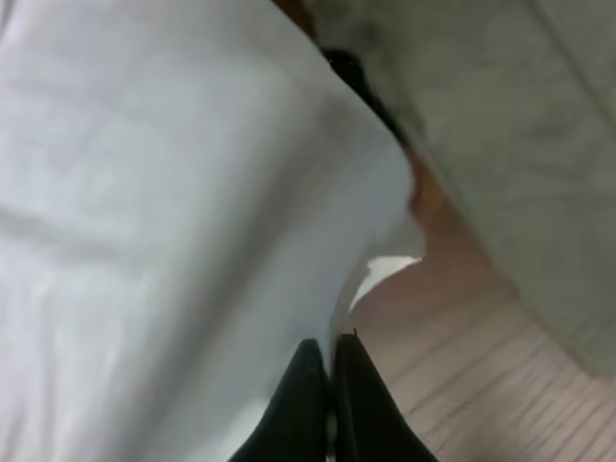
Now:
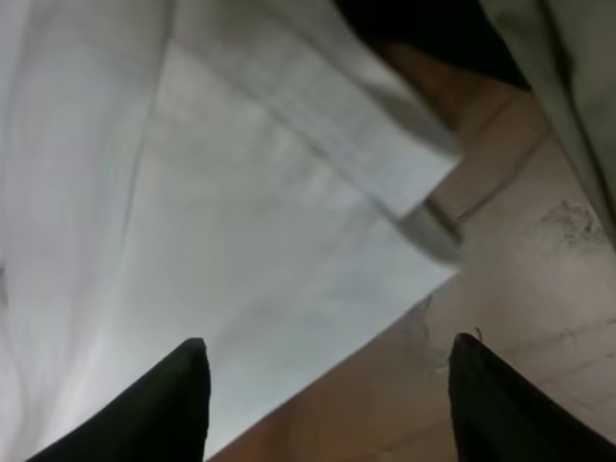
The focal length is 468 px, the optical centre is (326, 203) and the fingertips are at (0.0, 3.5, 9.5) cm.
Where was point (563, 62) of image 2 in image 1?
[419, 124]
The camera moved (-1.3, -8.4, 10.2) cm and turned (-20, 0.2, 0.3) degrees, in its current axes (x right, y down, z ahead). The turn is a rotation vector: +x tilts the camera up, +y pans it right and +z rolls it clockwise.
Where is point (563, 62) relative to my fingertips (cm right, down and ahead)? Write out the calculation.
In image 1: (419, 124)
Lens distortion: small
With the camera's turn undone = (419, 124) rotated by (20, -0.2, -0.3) degrees = (429, -63)
Shift in x = 429 - 563 = -134 px
Pixels from centre = 429 - 326 = 103 px
Depth = (focal length · move right - pixels from centre · move ahead) / shift = (468 · (-1.3) - 103 · 10.2) / (-134) = (-608.4 - 1050.6) / (-134) = -1659 / (-134) = 12.4 cm
Right of the camera = (x - centre x) · depth / focal length = (563 - 326) · 12.4 / 468 = 6.3 cm
Down from the camera = (y - centre y) · depth / focal length = (62 - 203) · 12.4 / 468 = -3.7 cm
From the fingertips = (right, down, depth) - fingertips = (6.3, -3.7, 12.4) - (0.0, 3.5, 9.5) = (6.3, -7.2, 2.9) cm
Would the fingertips close on that exact spot? no
